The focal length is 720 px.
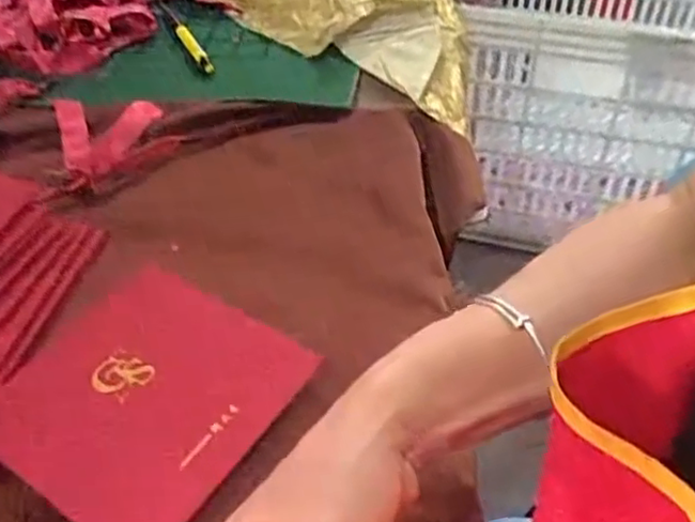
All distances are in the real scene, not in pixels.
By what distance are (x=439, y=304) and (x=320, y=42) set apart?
0.282 m

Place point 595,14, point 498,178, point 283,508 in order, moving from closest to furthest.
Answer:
point 283,508, point 498,178, point 595,14

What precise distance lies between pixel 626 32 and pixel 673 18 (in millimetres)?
527

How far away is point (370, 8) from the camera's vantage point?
2.164 feet

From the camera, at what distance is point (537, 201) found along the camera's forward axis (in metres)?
1.191

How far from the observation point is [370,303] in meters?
0.448

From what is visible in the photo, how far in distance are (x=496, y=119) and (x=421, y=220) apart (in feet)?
1.953

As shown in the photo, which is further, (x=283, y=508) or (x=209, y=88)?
(x=209, y=88)

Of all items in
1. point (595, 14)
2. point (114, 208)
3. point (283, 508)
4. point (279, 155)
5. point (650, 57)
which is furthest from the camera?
point (595, 14)

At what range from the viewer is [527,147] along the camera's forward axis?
1077 mm

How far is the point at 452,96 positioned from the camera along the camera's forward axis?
2.043 feet

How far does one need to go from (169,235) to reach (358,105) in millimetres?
198

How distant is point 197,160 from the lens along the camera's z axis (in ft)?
1.727

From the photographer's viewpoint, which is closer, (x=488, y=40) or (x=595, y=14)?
(x=488, y=40)

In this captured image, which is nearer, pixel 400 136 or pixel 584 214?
pixel 400 136

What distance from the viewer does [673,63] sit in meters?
0.909

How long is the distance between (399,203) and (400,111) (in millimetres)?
98

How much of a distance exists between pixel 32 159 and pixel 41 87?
101 mm

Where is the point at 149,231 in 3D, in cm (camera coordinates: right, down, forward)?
(-13.0, -1.9, 47.3)

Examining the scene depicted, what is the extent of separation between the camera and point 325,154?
1.772 ft

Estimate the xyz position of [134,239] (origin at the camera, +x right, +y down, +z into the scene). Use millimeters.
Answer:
(-140, -14, 471)

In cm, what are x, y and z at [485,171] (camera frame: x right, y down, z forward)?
(21.9, -14.1, 113.8)
